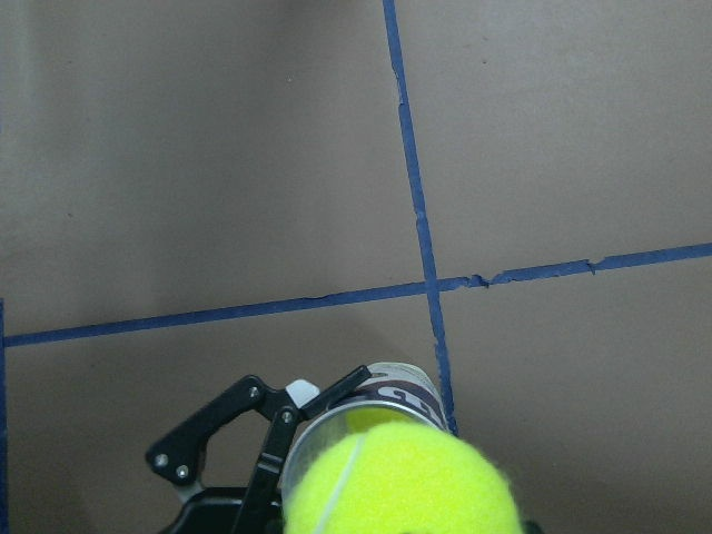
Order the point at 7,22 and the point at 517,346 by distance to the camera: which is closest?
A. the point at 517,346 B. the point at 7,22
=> A.
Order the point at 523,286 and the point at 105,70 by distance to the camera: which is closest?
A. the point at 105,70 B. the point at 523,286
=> B.
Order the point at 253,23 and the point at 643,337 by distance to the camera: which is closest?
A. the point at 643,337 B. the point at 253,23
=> A.
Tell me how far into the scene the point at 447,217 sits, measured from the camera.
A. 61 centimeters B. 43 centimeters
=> B.
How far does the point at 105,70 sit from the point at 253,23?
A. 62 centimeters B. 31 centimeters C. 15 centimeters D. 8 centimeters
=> C.
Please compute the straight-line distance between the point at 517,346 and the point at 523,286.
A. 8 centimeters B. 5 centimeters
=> B.
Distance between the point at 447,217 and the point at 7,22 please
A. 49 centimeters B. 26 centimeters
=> A.
